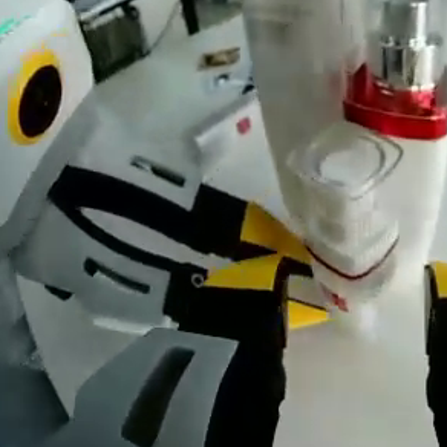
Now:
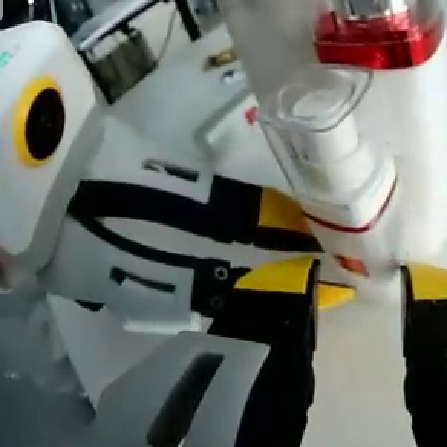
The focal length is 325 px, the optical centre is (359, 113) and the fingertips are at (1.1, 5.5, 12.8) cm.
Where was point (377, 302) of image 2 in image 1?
[348, 333]
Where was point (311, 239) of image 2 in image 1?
[297, 263]
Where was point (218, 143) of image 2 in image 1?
[207, 148]
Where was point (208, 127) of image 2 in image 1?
[200, 130]
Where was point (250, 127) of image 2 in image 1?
[240, 136]
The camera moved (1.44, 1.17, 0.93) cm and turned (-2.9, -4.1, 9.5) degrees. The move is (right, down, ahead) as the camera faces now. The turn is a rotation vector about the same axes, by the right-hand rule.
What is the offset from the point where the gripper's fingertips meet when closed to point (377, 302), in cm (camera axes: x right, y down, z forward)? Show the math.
Same point in image 1: (348, 333)
Lens distortion: too large to triangulate
Depth by eye ≈ 14.4 cm
Right of the camera ≈ 0.9 cm
Down from the camera ≈ 9.5 cm
Offset = (right, down, depth) - fingertips = (0.9, 9.5, 14.4) - (1.1, 5.5, 12.8) = (-0.2, 4.0, 1.6) cm
Would the fingertips close on that exact spot? no
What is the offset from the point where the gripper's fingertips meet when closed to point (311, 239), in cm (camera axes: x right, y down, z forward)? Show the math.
Same point in image 1: (297, 263)
Lens distortion: significant, but it mostly cancels in the depth
With the camera's turn undone = (297, 263) rotated by (2.9, 4.1, -9.5) degrees = (345, 248)
Parallax in x = 345 - 311 = 34 px
Pixels from centre = 345 - 359 = -14 px
Depth = (focal length · move right - pixels from centre · move ahead) / parallax = (325 · 1.44 - (-14) · 0.93) / 34 = (468 - (-13.02)) / 34 = 481.02 / 34 = 14.1 cm
Right of the camera ≈ -2.2 cm
Down from the camera ≈ 5.8 cm
Offset = (right, down, depth) - fingertips = (-2.2, 5.8, 14.1) - (1.1, 5.5, 12.8) = (-3.3, 0.3, 1.3) cm
Would the fingertips close on that exact spot? maybe
